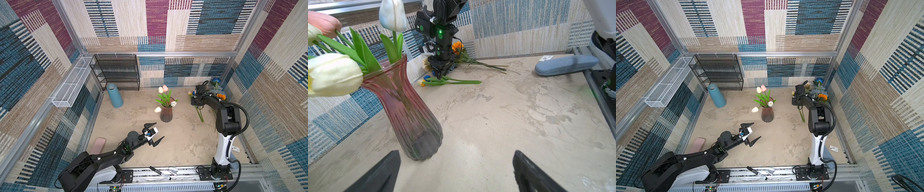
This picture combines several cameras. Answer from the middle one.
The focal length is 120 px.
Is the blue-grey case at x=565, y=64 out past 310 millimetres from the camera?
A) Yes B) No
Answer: A) Yes
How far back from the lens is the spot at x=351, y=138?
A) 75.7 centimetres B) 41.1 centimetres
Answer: B) 41.1 centimetres
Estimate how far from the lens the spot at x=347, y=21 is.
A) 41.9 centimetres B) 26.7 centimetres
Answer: A) 41.9 centimetres
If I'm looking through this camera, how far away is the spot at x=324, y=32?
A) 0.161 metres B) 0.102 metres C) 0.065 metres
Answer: A) 0.161 metres
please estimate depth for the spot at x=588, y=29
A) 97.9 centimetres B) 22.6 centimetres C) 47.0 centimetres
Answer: C) 47.0 centimetres
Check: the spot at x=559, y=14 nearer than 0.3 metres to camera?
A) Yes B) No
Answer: B) No
